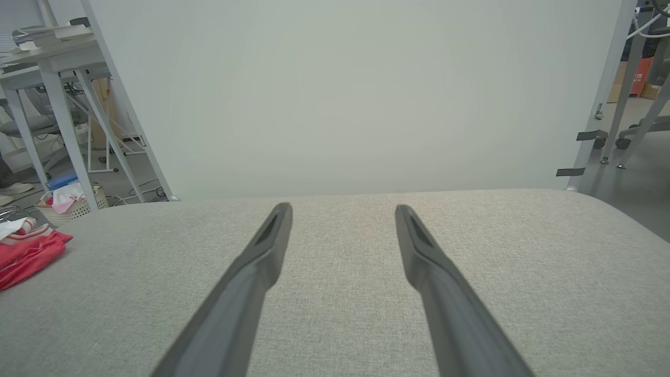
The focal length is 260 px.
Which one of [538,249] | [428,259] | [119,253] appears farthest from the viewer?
[119,253]

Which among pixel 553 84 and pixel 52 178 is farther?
pixel 52 178

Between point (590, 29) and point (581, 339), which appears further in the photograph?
point (590, 29)

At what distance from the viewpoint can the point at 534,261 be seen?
0.935ft

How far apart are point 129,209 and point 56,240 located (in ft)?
0.51

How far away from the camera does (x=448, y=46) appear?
1.760 ft

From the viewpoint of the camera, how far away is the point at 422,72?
0.57m

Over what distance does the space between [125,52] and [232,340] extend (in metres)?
0.88

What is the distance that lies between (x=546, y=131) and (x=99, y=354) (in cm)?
85.6

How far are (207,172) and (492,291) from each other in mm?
781

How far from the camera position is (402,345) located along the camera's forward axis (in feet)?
0.72

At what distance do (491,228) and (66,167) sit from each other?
328.5cm

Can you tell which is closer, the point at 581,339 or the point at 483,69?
the point at 581,339

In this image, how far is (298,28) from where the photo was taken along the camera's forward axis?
0.56 metres

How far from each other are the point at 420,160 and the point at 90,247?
0.70 meters

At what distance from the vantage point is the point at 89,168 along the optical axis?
2.08 meters

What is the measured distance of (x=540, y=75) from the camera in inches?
21.02

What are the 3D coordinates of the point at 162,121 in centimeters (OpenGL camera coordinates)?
(-49.3, 19.1, -73.0)

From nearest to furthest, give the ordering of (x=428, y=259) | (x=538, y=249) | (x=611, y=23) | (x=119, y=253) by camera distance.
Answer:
1. (x=428, y=259)
2. (x=538, y=249)
3. (x=119, y=253)
4. (x=611, y=23)

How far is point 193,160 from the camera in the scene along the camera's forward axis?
77.9 cm

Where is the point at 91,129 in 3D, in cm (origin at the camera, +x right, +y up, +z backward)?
(-210.9, 51.0, -216.5)

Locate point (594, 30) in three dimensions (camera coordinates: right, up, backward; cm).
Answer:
(52.0, 31.4, -47.9)

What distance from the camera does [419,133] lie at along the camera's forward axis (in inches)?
24.90
